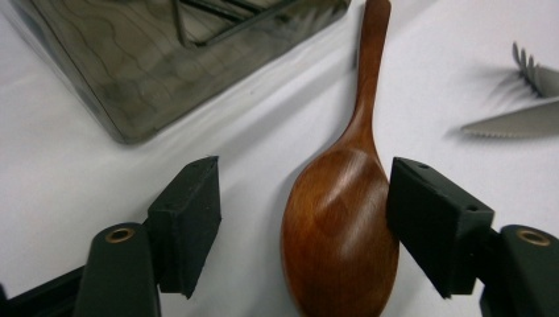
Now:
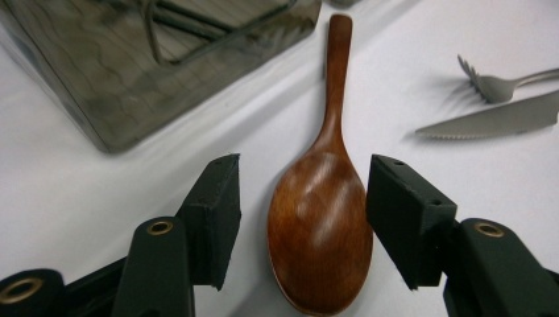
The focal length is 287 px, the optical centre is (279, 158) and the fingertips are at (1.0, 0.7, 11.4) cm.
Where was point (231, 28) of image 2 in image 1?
[257, 8]
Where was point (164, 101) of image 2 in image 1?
[184, 87]
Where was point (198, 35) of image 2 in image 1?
[221, 14]
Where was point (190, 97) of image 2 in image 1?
[213, 83]
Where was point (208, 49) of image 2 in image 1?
[235, 30]
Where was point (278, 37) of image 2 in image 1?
[309, 19]
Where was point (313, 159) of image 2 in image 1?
[338, 155]
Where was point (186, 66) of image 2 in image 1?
[210, 49]
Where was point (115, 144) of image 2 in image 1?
[132, 135]
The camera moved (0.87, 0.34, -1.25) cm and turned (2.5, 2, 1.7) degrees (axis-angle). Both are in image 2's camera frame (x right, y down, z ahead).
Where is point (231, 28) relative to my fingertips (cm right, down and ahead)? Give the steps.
In image 1: (257, 8)
Lens distortion: small
Without the rotation = (257, 8) rotated by (-2.5, -2, -1.7) degrees = (243, 24)
Parallax in x = 243 - 231 = 12 px
Pixels from centre = 243 - 279 = -36 px
Depth = (focal length * move right - pixels from centre * move ahead) / parallax = (287 * 0.87 - (-36) * (-1.25)) / 12 = (249.69 - 45) / 12 = 204.69 / 12 = 17.1 cm
Right of the camera = (x - centre x) * depth / focal length = (231 - 279) * 17.1 / 287 = -2.9 cm
Down from the camera = (y - centre y) * depth / focal length = (28 - 158) * 17.1 / 287 = -7.7 cm
From the fingertips = (right, down, depth) - fingertips = (-2.9, -7.7, 17.1) - (1.0, 0.7, 11.4) = (-3.9, -8.4, 5.7) cm
If I closed now, would that point be between the fingertips? no
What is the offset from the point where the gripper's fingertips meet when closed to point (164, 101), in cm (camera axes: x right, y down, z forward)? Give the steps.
In image 1: (184, 87)
Lens distortion: small
Without the rotation = (184, 87) rotated by (-2.5, -2, -1.7) degrees = (172, 102)
Parallax in x = 172 - 164 = 8 px, too small to triangulate
Depth ≈ 12.6 cm
Right of the camera = (x - centre x) * depth / focal length = (164 - 279) * 12.6 / 287 = -5.0 cm
Down from the camera = (y - centre y) * depth / focal length = (101 - 158) * 12.6 / 287 = -2.5 cm
From the fingertips = (right, down, depth) - fingertips = (-5.0, -2.5, 12.6) - (1.0, 0.7, 11.4) = (-6.0, -3.2, 1.2) cm
If I closed now, would that point be between the fingertips? no
